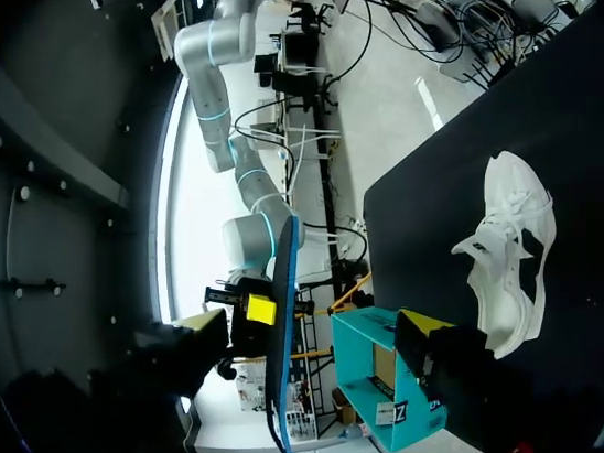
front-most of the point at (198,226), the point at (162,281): point at (162,281)
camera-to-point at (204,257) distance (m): 3.05
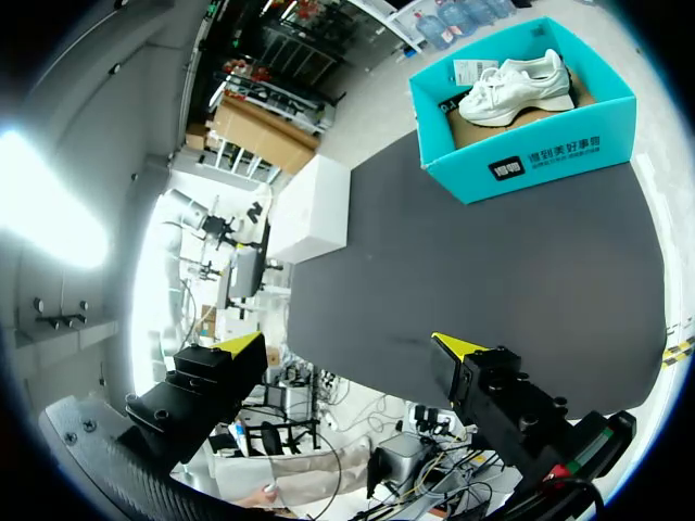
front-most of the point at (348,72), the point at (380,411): point at (380,411)
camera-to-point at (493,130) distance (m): 0.37
